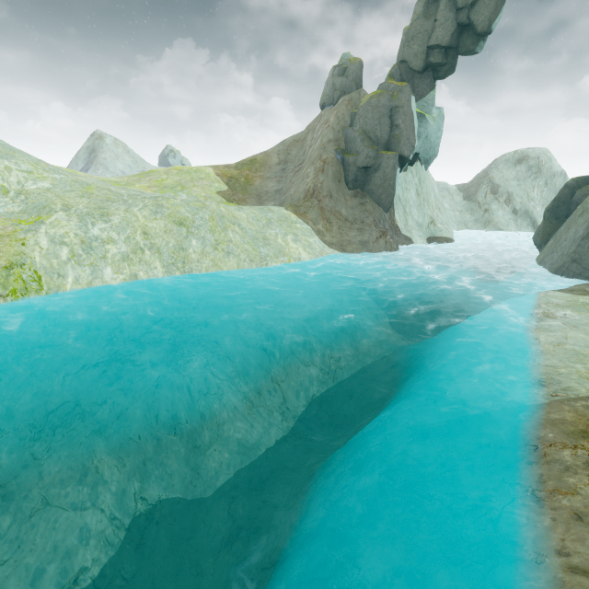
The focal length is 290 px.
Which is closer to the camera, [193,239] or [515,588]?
[515,588]

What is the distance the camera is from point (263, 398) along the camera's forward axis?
14125 millimetres

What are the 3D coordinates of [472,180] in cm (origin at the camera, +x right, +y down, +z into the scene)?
(3176, -2027, 5253)

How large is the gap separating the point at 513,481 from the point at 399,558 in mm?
2401

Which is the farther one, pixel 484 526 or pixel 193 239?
pixel 193 239

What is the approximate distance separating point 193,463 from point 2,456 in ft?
20.0

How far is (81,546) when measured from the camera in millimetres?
9352

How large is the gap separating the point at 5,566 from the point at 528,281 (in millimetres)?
30948

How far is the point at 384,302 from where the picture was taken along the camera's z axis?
2331cm

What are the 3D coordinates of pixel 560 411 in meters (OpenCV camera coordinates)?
(5.81, 2.56, 6.43)

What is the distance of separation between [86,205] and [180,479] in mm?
14990

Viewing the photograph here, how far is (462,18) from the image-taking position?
1002 inches

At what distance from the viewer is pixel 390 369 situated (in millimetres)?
16469

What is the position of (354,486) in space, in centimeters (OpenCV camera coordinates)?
(141, 448, 688)

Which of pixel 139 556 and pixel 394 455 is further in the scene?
pixel 139 556

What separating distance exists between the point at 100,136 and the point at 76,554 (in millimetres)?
69590

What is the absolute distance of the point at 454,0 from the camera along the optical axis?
25500 millimetres

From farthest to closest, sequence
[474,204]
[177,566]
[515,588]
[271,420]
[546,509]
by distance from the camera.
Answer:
[474,204], [271,420], [177,566], [546,509], [515,588]

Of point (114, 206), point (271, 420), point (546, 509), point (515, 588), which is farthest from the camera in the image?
point (114, 206)

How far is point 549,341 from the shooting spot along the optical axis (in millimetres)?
9703

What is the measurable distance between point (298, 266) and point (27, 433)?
15.4m

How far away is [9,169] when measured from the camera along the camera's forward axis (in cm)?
1628

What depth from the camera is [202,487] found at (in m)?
11.3
